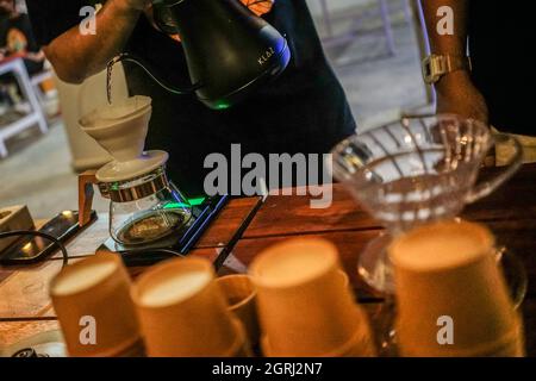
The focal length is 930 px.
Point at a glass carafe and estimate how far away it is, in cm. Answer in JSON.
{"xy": [145, 208], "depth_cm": 116.2}
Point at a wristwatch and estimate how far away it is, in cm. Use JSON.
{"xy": [443, 66], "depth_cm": 121.3}
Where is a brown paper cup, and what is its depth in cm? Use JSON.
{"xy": [449, 289], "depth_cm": 70.3}
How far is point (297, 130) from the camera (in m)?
1.351
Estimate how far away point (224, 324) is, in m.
0.736
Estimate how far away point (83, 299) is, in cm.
76.1
